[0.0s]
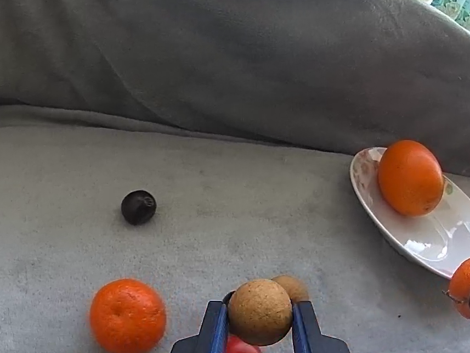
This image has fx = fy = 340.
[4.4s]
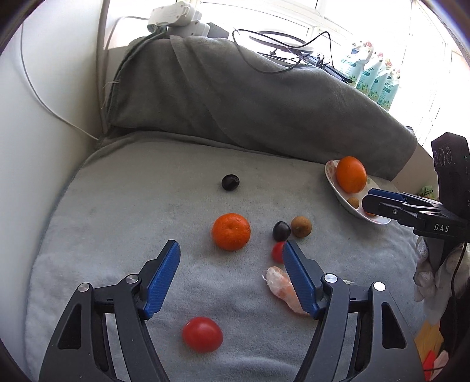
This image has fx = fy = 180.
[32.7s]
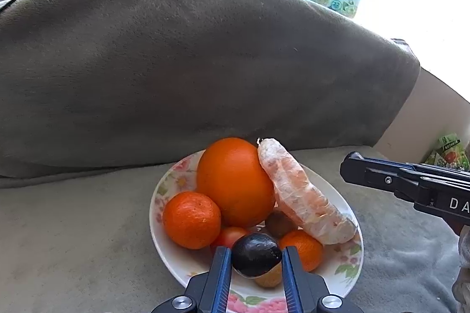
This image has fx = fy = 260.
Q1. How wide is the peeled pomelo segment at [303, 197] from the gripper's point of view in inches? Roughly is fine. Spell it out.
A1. One inch.

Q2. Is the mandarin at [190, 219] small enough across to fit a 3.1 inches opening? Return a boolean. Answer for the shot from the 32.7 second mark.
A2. True

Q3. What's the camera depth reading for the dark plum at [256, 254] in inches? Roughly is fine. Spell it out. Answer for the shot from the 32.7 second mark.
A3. Five inches.

